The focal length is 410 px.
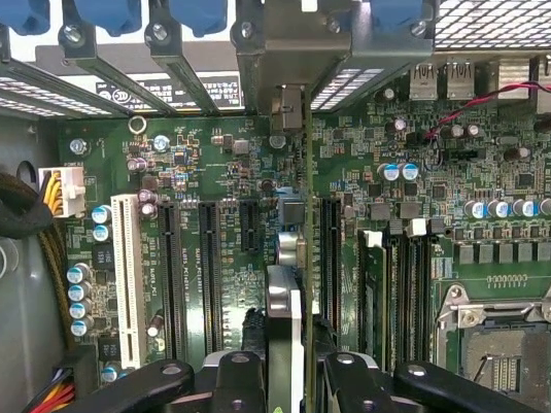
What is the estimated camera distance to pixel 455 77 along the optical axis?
0.191 meters

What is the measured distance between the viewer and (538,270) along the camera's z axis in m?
0.218

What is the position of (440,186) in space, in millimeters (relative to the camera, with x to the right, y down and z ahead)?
(85, -10, 211)

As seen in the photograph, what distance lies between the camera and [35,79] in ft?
0.373

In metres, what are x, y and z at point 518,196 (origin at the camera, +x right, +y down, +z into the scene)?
(0.127, -0.005, 0.214)

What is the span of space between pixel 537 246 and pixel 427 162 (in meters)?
0.074

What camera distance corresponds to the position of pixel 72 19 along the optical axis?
9.0 centimetres

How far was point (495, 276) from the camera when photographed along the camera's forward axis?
217 millimetres

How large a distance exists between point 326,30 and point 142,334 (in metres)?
0.171

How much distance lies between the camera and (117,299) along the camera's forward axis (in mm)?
198

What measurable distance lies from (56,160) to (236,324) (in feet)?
0.409

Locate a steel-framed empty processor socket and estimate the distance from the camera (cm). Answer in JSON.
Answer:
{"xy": [513, 347], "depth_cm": 22.1}

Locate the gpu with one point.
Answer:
(283, 300)

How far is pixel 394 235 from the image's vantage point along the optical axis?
196 millimetres

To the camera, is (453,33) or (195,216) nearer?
(453,33)

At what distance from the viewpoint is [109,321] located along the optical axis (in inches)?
8.22

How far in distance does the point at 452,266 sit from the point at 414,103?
0.087 meters

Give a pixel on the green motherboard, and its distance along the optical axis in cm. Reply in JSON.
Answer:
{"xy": [204, 157], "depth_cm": 20.4}

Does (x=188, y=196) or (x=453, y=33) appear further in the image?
(x=188, y=196)

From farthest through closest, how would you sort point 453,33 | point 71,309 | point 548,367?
1. point 548,367
2. point 71,309
3. point 453,33
